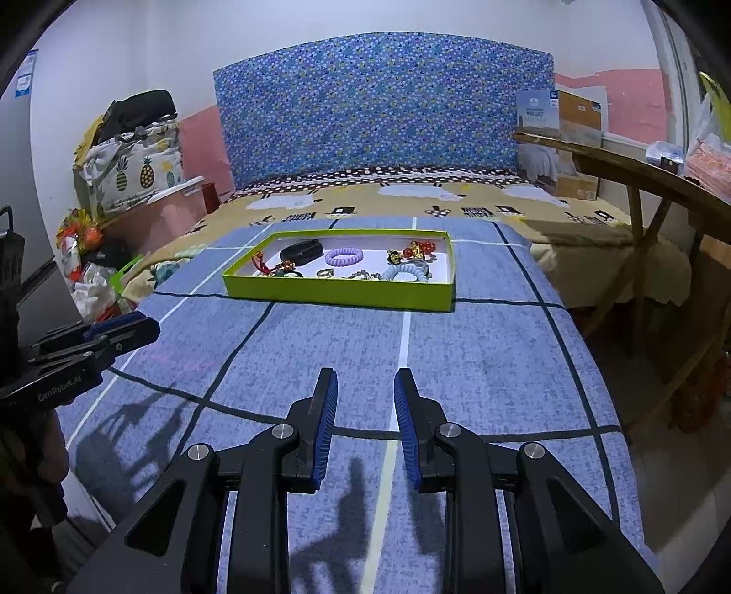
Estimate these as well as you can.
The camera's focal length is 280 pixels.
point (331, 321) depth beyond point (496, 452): 8.5 in.
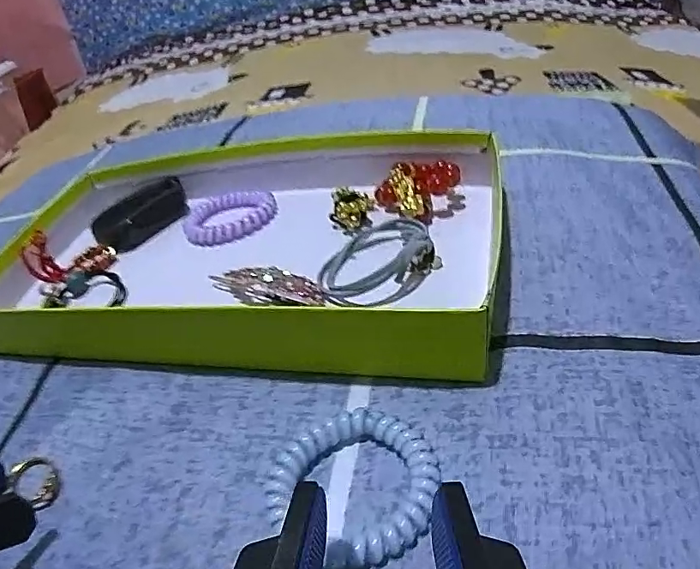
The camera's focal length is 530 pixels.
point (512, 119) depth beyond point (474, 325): 7.8 in.
